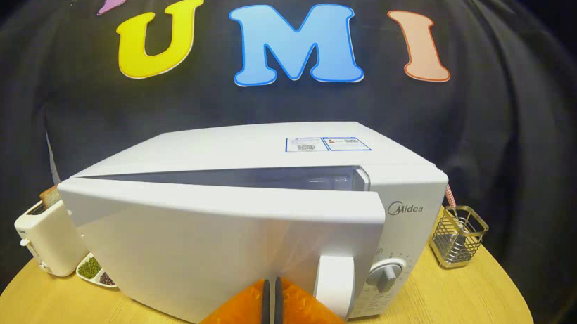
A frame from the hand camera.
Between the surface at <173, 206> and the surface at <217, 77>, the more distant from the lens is the surface at <217, 77>.
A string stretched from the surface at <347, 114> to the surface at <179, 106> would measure 46.6 cm.
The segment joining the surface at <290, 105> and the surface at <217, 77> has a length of 22.1 cm.
